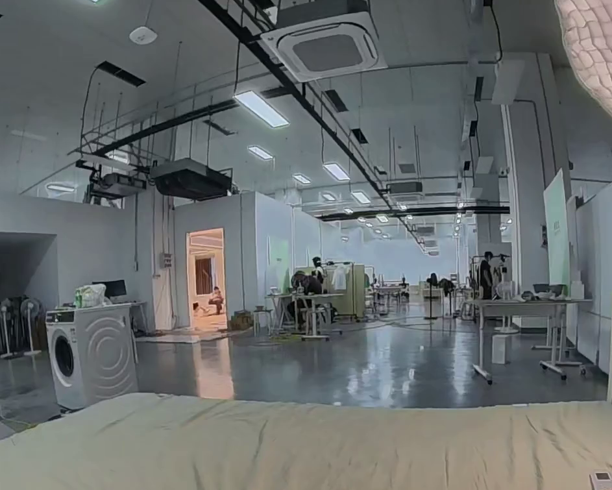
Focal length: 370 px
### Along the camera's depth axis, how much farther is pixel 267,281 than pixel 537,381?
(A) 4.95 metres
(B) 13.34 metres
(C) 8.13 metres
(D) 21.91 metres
(A) 4.95 metres

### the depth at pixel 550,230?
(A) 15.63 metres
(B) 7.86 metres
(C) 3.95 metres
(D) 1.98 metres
(C) 3.95 metres

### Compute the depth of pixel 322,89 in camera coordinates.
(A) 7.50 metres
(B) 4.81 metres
(A) 7.50 metres

